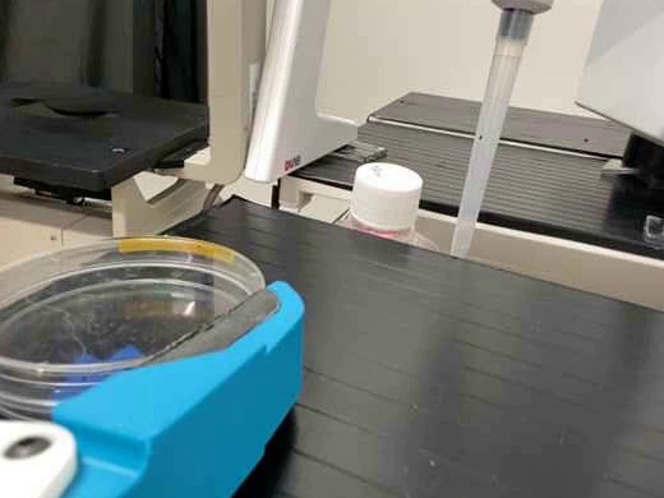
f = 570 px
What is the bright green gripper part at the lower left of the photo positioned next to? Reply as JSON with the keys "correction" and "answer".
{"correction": "The gripper part is bright blue, not green.", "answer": "a clear round dish"}
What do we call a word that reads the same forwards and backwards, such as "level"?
A palindrome
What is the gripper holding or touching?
A clear, round, shallow plastic dish
Distance from camera: which is greater, the white-capped bottle located at (x=386, y=201) or the surface at (x=637, y=267)? Return JSON.
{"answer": "surface at (x=637, y=267)"}
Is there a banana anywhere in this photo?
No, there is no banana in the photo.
Along the viewing direction, how far away is the surface at (x=321, y=307) in cm? Return JSON.
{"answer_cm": 22.9}
From the camera, how far is the surface at (x=96, y=114) in cm? Return JSON.
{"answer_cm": 40.0}
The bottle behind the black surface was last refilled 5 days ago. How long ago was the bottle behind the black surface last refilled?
It was last refilled 5 days ago.
What's the distance to the surface at (x=598, y=93) from the camera position in cm? Return JSON.
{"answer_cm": 55.4}
